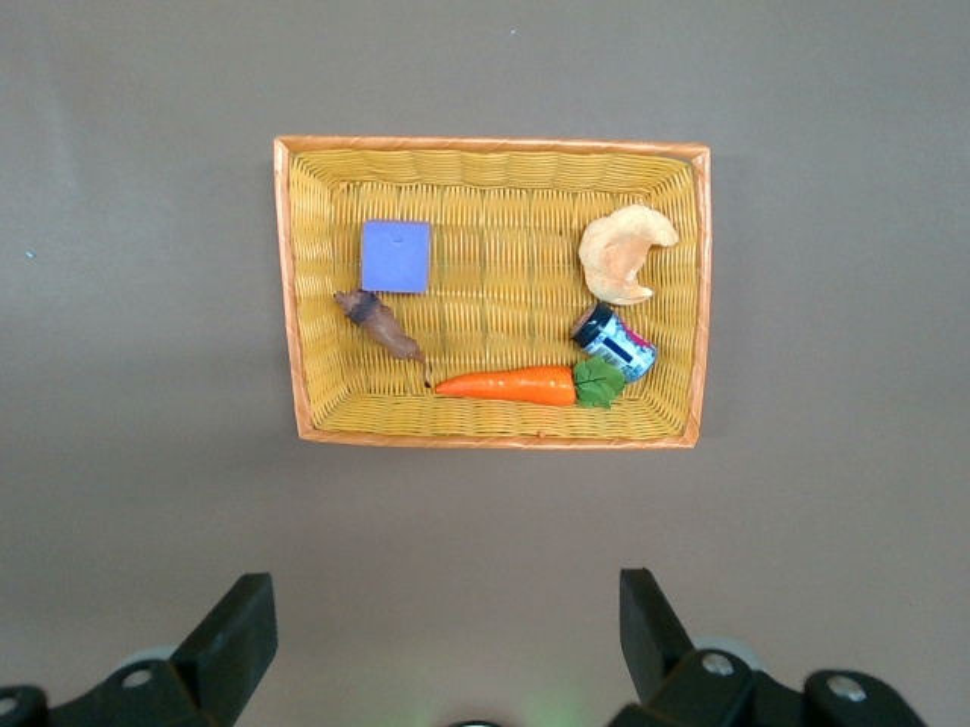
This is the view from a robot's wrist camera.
I want to know the distance between the gripper fingertips and the small blue can. (Unit: mm) Number only.
431
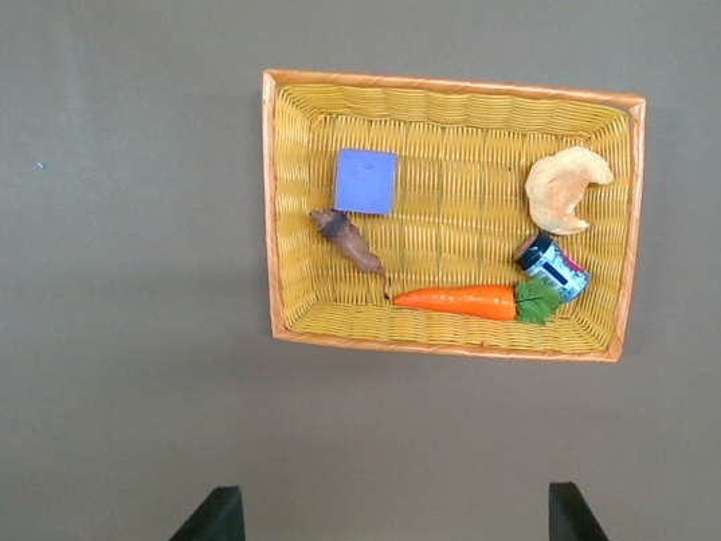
I want to know the distance between the gripper fingertips and the small blue can. (Unit: mm) Number only.
444
